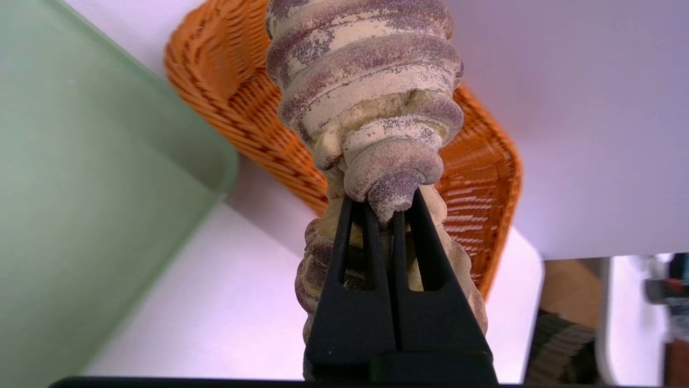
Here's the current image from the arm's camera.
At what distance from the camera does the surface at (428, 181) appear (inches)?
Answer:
4 inches
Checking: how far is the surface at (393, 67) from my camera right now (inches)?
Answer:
4 inches
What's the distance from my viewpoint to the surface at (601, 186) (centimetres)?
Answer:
37 centimetres
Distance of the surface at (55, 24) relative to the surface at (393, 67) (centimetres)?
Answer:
28 centimetres
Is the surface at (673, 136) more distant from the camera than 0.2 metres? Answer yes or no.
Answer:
yes
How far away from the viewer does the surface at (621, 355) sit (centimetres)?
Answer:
55 centimetres
